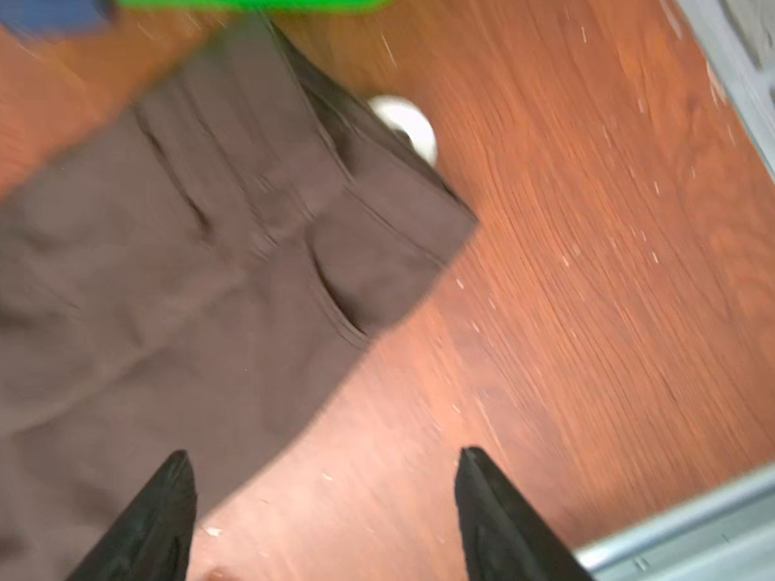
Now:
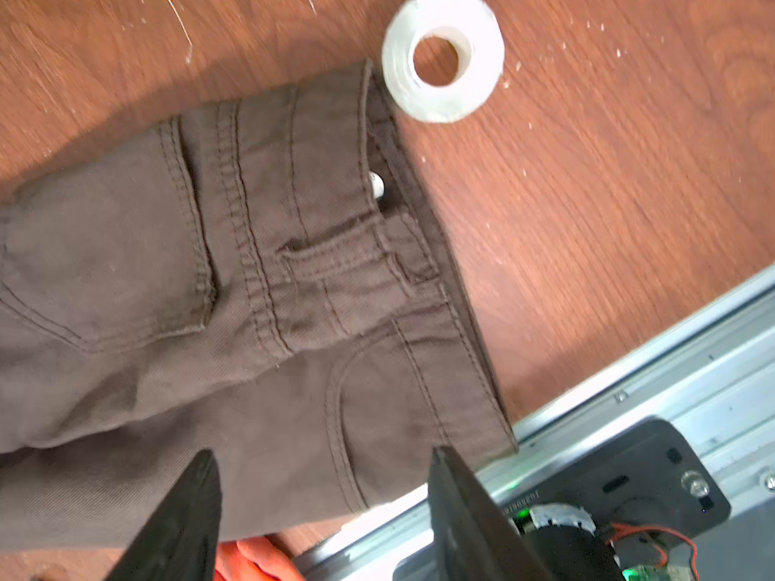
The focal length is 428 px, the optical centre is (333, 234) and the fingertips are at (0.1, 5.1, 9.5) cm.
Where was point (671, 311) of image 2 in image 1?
[691, 485]
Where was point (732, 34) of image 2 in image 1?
[742, 263]
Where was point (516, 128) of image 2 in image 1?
[570, 296]
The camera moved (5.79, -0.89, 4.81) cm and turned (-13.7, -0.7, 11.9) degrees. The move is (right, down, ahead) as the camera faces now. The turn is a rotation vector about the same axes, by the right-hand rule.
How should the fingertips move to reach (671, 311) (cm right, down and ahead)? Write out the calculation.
Same point in image 1: (691, 485)
Lens distortion: small
With the camera's turn undone = (691, 485) rotated by (13.7, 0.7, -11.9) degrees = (701, 294)
Parallax in x = 701 - 671 = 30 px
Pixels from centre = 701 - 333 = 368 px
Depth = (focal length * move right - pixels from centre * move ahead) / parallax = (428 * 5.79 - 368 * 4.81) / 30 = (2478.12 - 1770.08) / 30 = 708.04 / 30 = 23.6 cm
Right of the camera ~ 18.7 cm
Down from the camera ~ 4.0 cm
Offset = (right, down, depth) - fingertips = (18.7, 4.0, 23.6) - (0.1, 5.1, 9.5) = (18.6, -1.1, 14.1) cm
Between the fingers? no
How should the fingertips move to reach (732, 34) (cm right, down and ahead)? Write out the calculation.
Same point in image 1: (742, 263)
Lens distortion: small, but non-square pixels can throw off triangulation
Depth by eye ~ 20.2 cm
Right of the camera ~ 18.9 cm
Down from the camera ~ -8.8 cm
Offset = (right, down, depth) - fingertips = (18.9, -8.8, 20.2) - (0.1, 5.1, 9.5) = (18.8, -13.9, 10.7) cm
Between the fingers? no
